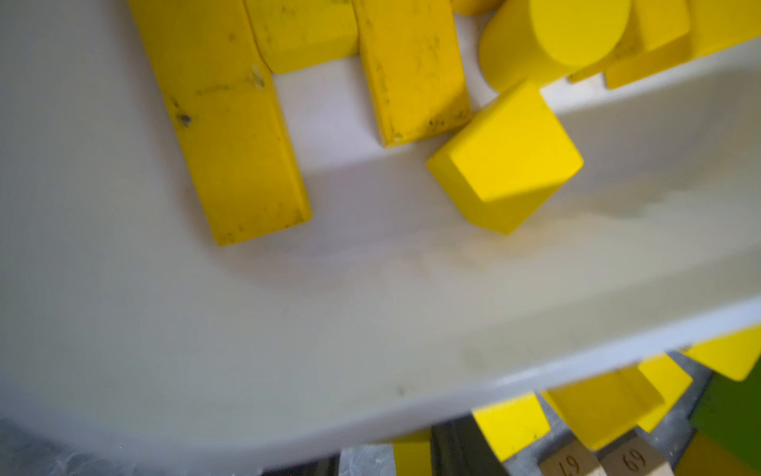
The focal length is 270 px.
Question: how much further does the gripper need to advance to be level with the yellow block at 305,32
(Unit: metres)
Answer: 0.030

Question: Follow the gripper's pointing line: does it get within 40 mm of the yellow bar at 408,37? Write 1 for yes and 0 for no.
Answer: 0

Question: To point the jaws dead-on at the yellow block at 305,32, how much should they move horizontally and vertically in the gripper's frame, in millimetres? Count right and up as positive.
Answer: [-23, 101]

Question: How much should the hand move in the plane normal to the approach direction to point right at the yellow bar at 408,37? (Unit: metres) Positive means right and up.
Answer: [0.007, 0.101]

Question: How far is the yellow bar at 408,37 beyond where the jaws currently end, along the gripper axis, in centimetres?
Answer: 3.2

